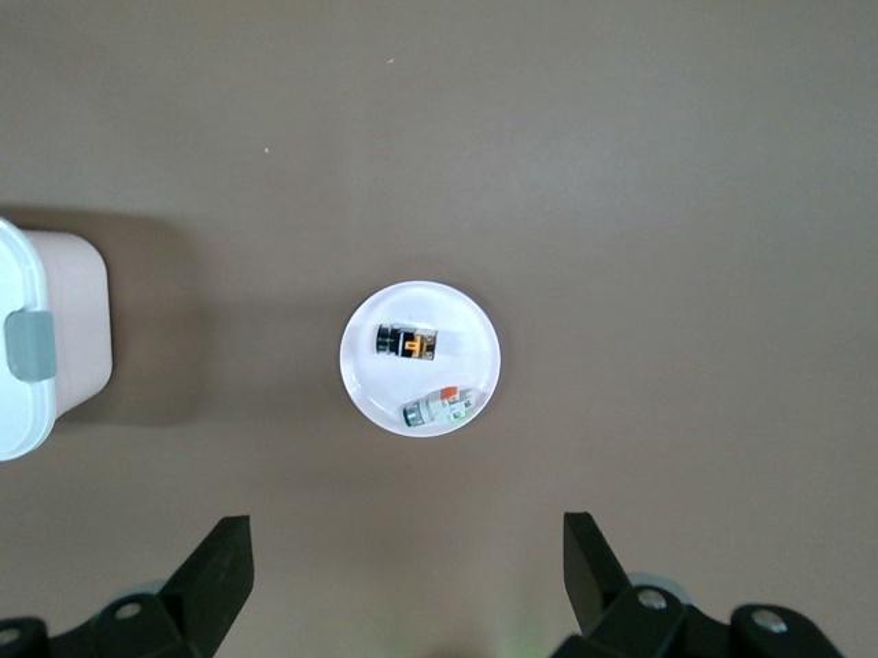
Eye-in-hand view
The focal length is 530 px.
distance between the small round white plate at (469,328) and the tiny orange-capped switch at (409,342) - 7.3 centimetres
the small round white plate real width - 18.5 centimetres
